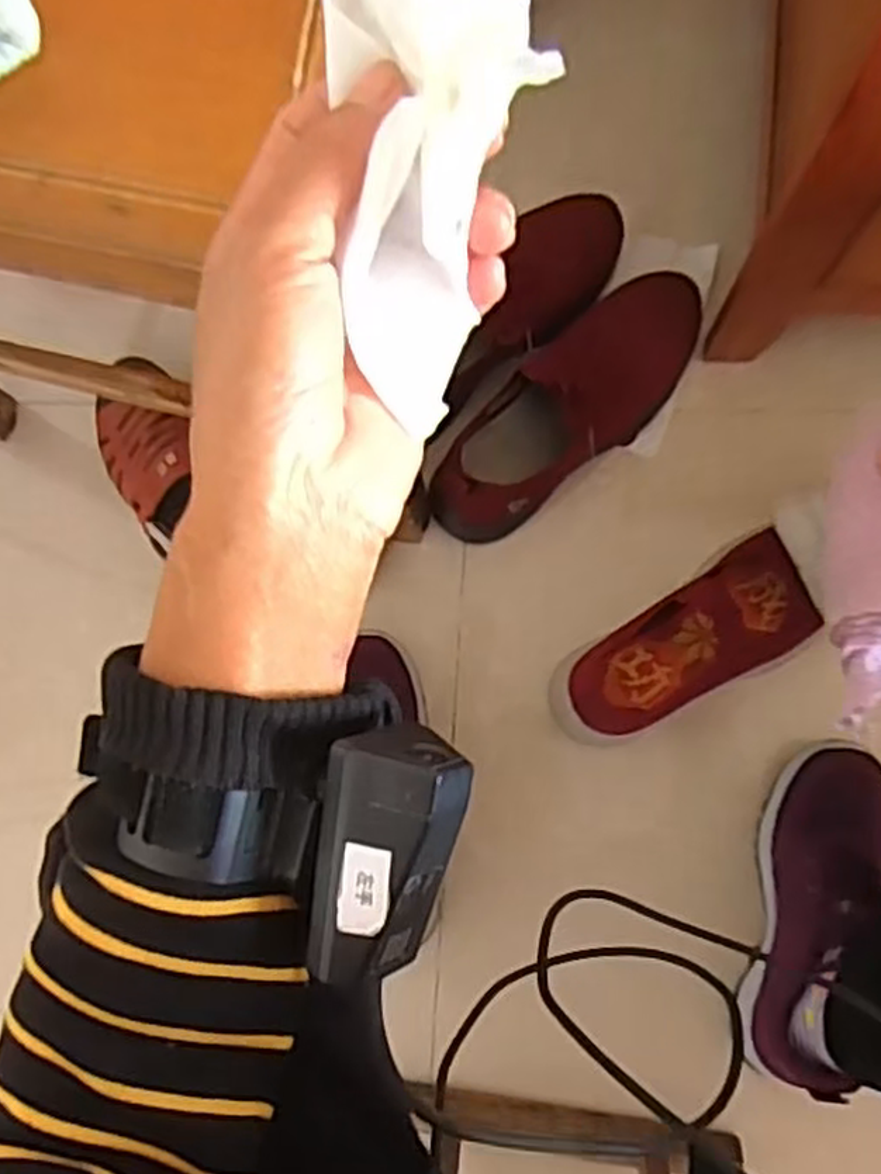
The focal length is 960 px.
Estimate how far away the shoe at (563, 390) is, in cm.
69.9
